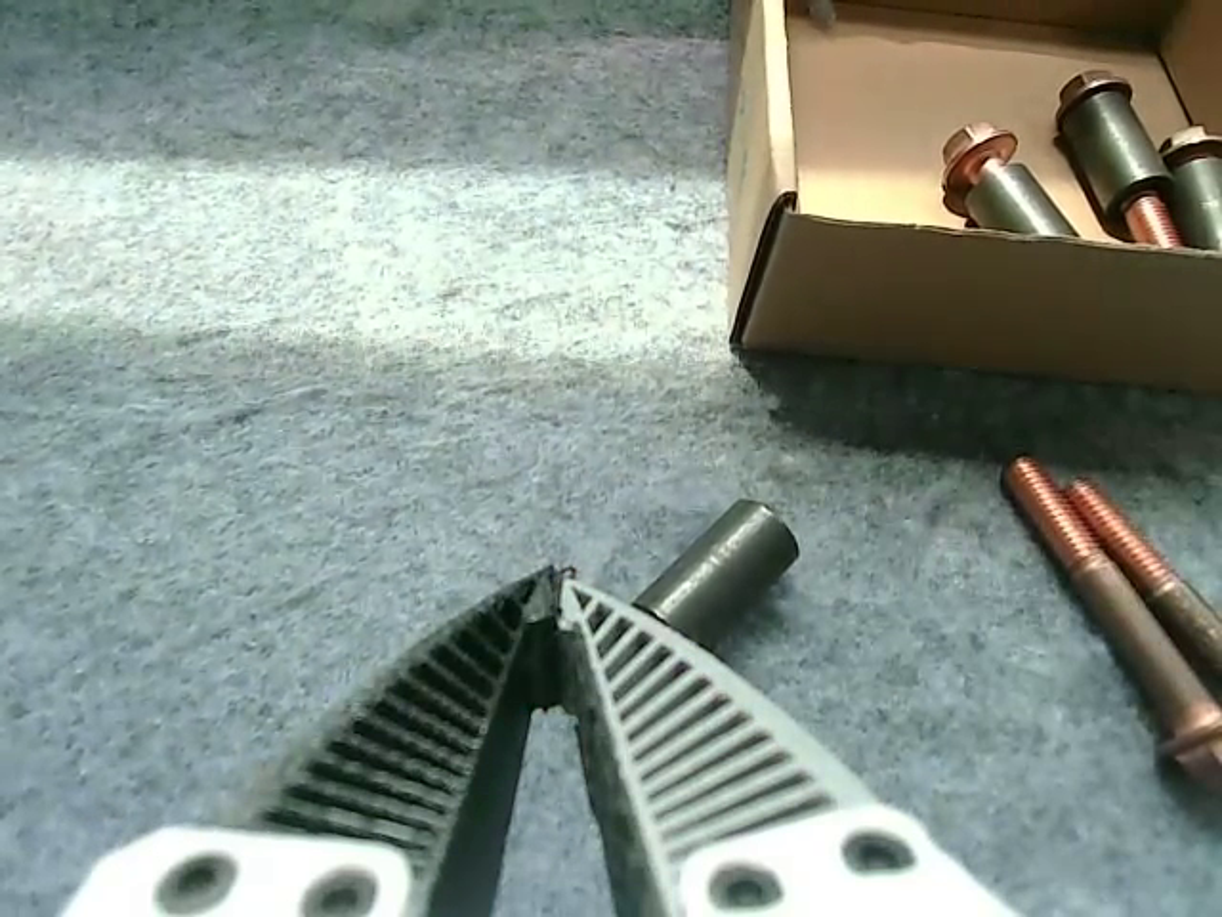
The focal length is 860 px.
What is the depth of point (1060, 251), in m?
0.180
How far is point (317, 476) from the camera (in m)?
0.197
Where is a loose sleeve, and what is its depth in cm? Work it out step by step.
Pixel: (724, 568)
Endpoints: (693, 545), (751, 603)
Size in pixels = √((751 - 693)² + (603 - 545)²) = 82 px
True size ≈ 1.7 cm
Depth = focal length · true size / size in pixels = 860 · 1.7 / 82 = 17.8 cm
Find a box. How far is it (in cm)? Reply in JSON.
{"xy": [915, 298], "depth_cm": 19.7}
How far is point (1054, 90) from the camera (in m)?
0.275
